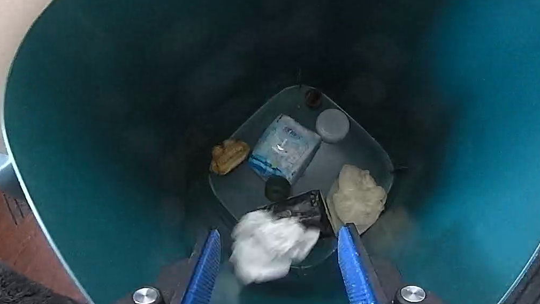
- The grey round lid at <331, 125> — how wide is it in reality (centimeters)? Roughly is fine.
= 4
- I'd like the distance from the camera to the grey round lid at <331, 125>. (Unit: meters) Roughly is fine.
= 0.36
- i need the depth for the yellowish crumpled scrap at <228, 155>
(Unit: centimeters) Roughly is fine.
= 36
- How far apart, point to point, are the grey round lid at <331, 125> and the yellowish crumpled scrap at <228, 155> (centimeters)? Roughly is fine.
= 12
